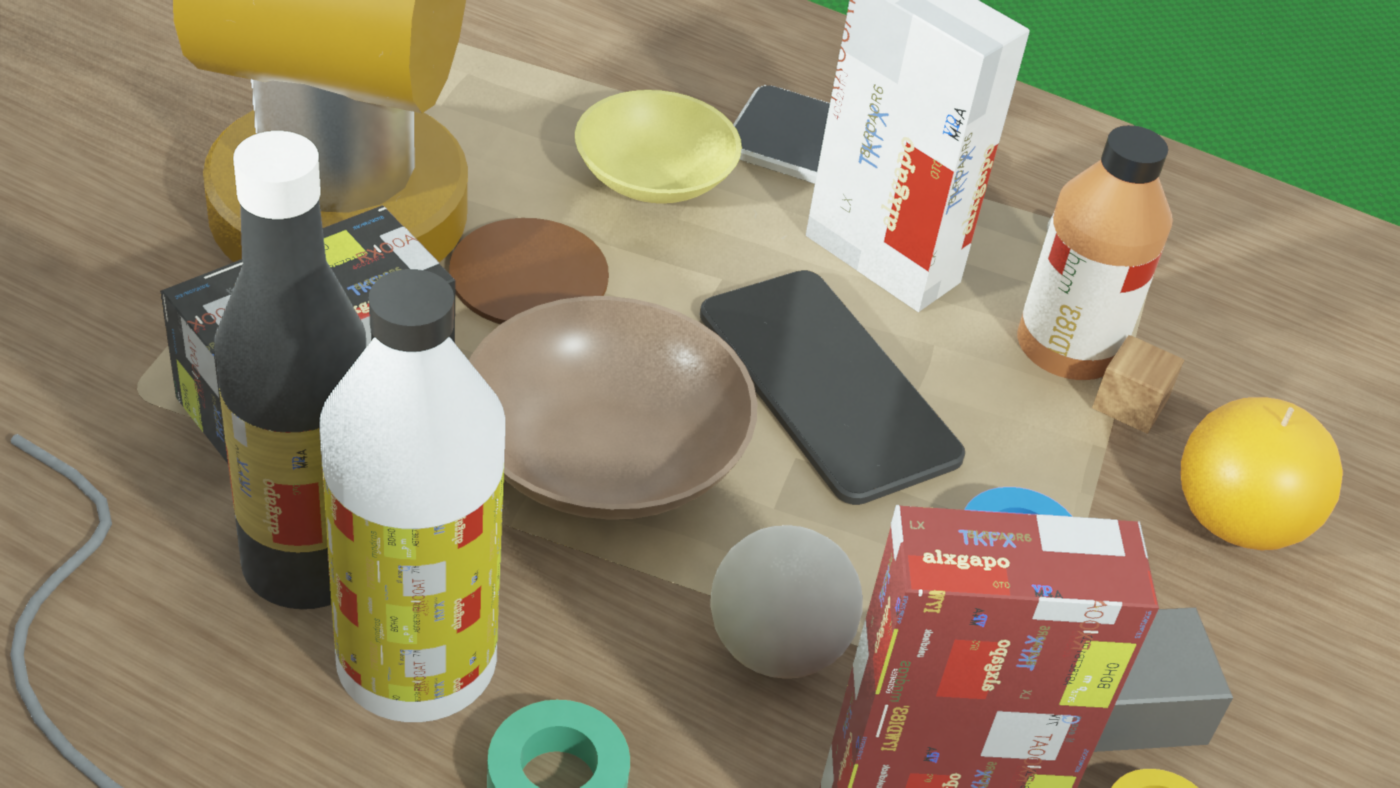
> From the phone seen at 833,387, how far is the box seen at 913,139? (Unit: centimeters)
13.3
> What's the depth of the box seen at 913,139 in this frame? (Unit: centimeters)
92.7
> Along the viewing direction, how far away is the bottle seen at 282,370? (Unit: centimeters)
70.5
> For the log: distance between the ball seen at 786,601 and the bottle seen at 282,370? (Unit: centimeters)
22.8
> Of the phone seen at 833,387 and the spot at pixel 219,660, which has the smaller depth?
spot at pixel 219,660
